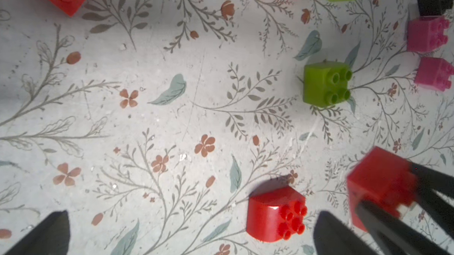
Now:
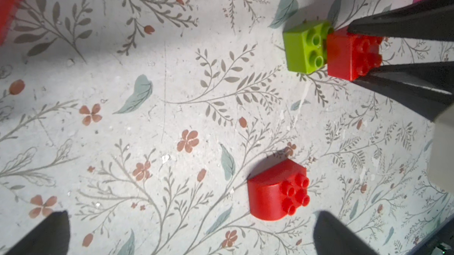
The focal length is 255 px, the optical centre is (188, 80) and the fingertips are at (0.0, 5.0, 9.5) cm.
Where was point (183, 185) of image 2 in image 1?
[192, 187]
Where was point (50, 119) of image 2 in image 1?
[94, 94]
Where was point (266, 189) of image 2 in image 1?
[266, 209]
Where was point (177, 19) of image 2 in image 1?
[219, 31]
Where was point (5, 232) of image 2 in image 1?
[27, 192]
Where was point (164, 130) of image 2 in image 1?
[187, 130]
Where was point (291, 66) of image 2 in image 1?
[306, 98]
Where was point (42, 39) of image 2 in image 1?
[105, 20]
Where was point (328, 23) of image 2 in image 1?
[346, 66]
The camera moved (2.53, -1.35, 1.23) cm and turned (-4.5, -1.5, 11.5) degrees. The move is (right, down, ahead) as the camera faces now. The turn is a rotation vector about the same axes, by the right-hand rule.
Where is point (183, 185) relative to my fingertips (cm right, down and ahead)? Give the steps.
In image 1: (192, 187)
Lens distortion: small
Without the rotation = (192, 187) rotated by (4.5, 1.5, -11.5) degrees = (217, 161)
Shift in x = 217 - 183 = 34 px
Pixels from centre = 217 - 188 = 29 px
Depth = (focal length · move right - pixels from centre · move ahead) / shift = (255 · 2.53 - 29 · 1.23) / 34 = (645.15 - 35.67) / 34 = 609.48 / 34 = 17.9 cm
Right of the camera ≈ -0.3 cm
Down from the camera ≈ 7.0 cm
Offset = (right, down, depth) - fingertips = (-0.3, 7.0, 17.9) - (0.0, 5.0, 9.5) = (-0.3, 2.0, 8.4) cm
Would closing now pinch that exact spot? no
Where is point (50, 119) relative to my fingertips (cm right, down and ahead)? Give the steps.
In image 1: (94, 94)
Lens distortion: small
Without the rotation = (94, 94) rotated by (4.5, 1.5, -11.5) degrees = (104, 92)
Shift in x = 104 - 50 = 54 px
Pixels from centre = 104 - 188 = -84 px
Depth = (focal length · move right - pixels from centre · move ahead) / shift = (255 · 2.53 - (-84) · 1.23) / 54 = (645.15 - (-103.32)) / 54 = 748.47 / 54 = 13.9 cm
Right of the camera = (x - centre x) · depth / focal length = (50 - 188) · 13.9 / 255 = -7.5 cm
Down from the camera = (y - centre y) · depth / focal length = (119 - 80) · 13.9 / 255 = 2.1 cm
Offset = (right, down, depth) - fingertips = (-7.5, 2.1, 13.9) - (0.0, 5.0, 9.5) = (-7.5, -2.9, 4.4) cm
Would closing now pinch that exact spot? no
